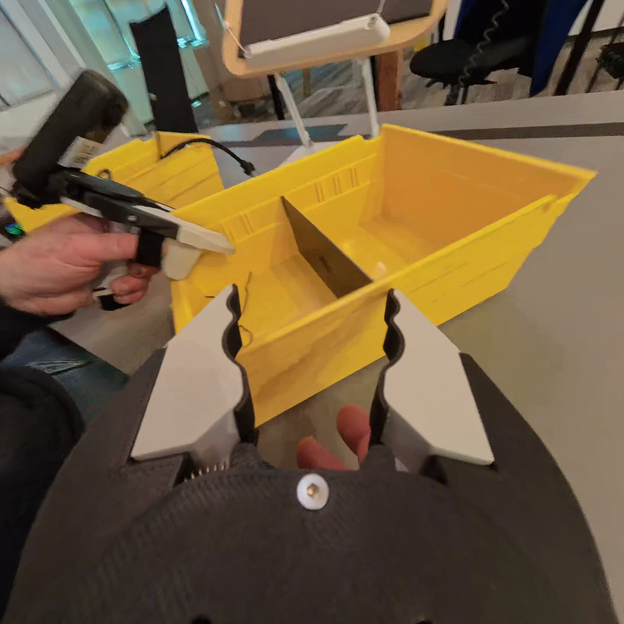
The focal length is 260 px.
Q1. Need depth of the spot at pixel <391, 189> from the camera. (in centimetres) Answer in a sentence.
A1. I'd say 31.3 cm.

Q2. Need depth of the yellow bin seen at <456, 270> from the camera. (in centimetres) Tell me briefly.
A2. Around 16.6 cm.

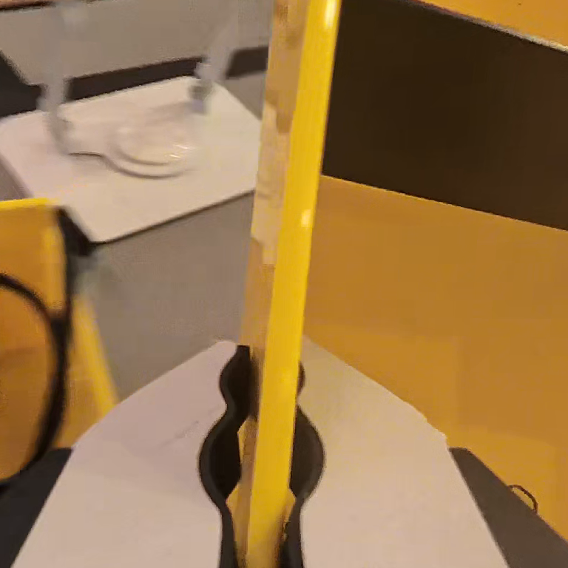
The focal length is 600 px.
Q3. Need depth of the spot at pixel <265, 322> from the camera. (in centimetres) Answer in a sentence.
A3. I'd say 10.1 cm.

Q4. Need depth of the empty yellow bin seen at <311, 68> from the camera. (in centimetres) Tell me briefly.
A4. Around 10.4 cm.

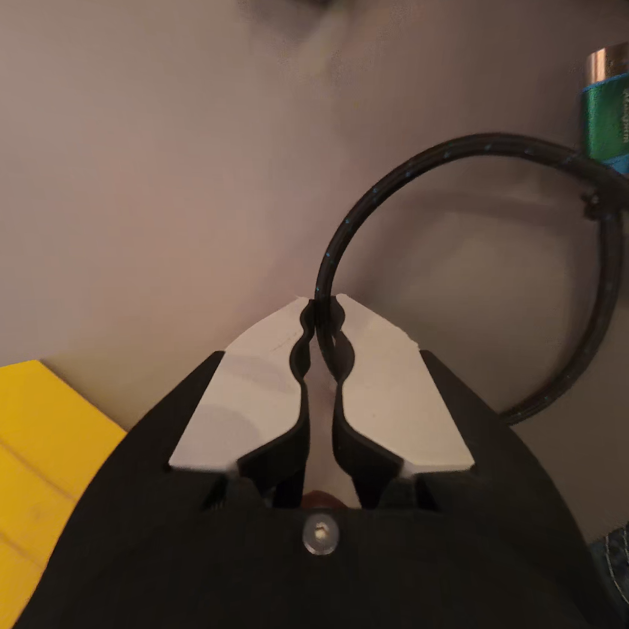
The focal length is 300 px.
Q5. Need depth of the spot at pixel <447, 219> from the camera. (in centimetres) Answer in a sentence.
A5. I'd say 13.7 cm.

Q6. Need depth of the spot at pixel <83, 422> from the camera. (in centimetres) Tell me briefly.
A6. Around 19.0 cm.

